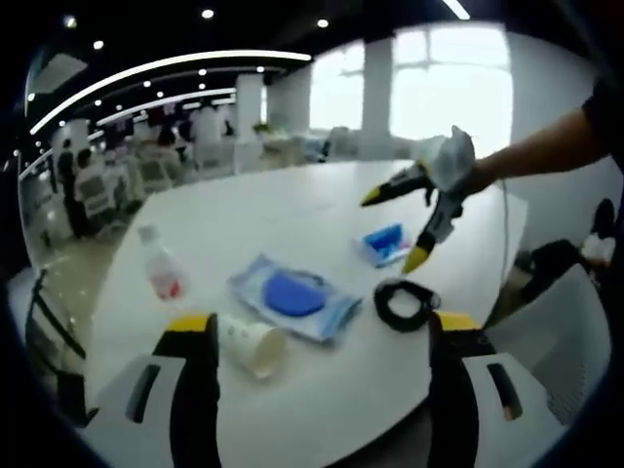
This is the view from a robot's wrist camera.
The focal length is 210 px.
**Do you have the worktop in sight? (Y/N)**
Y

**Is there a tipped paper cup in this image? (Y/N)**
Y

